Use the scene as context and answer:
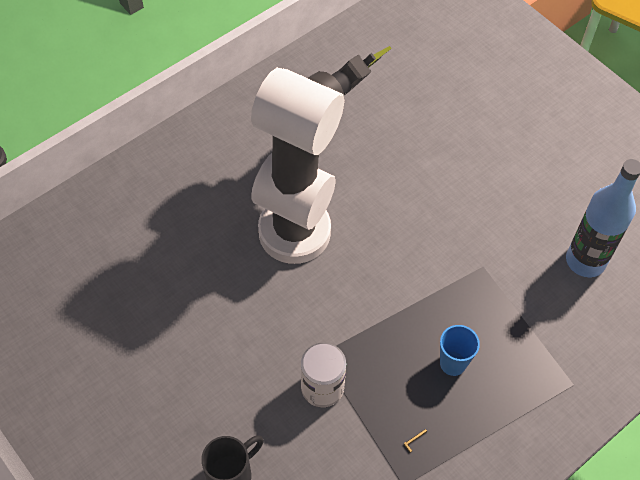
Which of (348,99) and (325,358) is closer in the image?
(325,358)

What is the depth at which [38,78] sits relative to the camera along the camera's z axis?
10.462 ft

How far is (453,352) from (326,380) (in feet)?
0.875

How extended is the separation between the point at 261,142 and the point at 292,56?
232 mm

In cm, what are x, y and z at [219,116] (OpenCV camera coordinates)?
(-20.3, -25.0, 197.6)

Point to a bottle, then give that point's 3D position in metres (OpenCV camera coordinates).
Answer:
(604, 223), at (0.479, -0.028, 1.643)

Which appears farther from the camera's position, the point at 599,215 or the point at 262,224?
the point at 262,224

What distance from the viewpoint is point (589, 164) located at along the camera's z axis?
192.5cm

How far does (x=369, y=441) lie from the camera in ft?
5.359

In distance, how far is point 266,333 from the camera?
1.732 m

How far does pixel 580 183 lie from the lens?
1902 mm

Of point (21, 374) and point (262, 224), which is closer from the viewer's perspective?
point (21, 374)

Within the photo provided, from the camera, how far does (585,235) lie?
170.5 centimetres

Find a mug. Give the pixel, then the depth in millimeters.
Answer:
[229, 458], 1612 millimeters

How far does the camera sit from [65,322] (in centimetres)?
173.9

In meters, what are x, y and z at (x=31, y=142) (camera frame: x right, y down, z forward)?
(-0.904, -0.305, 3.058)

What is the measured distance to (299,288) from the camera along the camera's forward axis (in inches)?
70.02

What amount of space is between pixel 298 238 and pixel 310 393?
304mm

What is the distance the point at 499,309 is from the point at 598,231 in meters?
0.226
